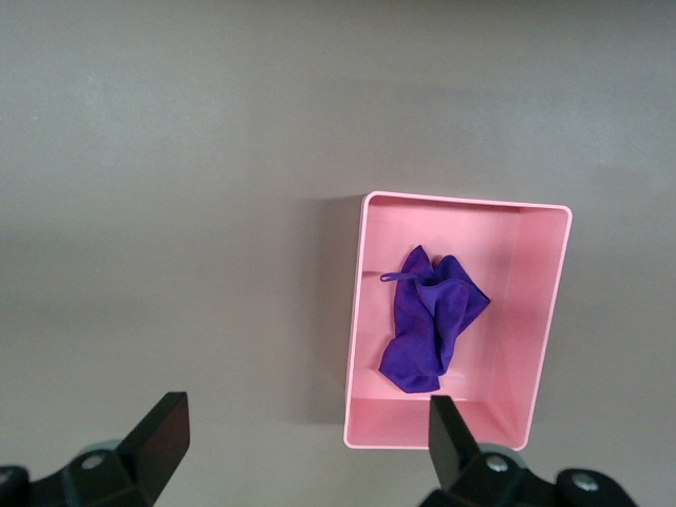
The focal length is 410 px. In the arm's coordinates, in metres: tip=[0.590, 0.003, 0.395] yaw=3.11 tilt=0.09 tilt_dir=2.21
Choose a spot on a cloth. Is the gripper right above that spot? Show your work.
Cloth: pixel (431, 317)
Where the gripper would land: (313, 245)
Offset right in the image ~ 0.154 m
Offset up in the image ~ -0.094 m
Image right, in the arm's axes = (cos(yaw), sin(yaw)) = (cos(3.11), sin(3.11)) = (-1.000, 0.032)
Image up, in the arm's axes = (-sin(yaw), cos(yaw)) = (-0.032, -1.000)
Move = offset right * image right + offset up * image up = 0.154 * (-1.000, 0.032) + (-0.094) * (-0.032, -1.000) = (-0.151, 0.099) m
Goal = tip + move = (0.590, 0.003) + (-0.151, 0.099) = (0.439, 0.102) m
Length of the move = sqrt((-0.151)**2 + 0.099**2) = 0.181 m
Lined up (within 0.02 m)? 0.181 >= 0.02, so no
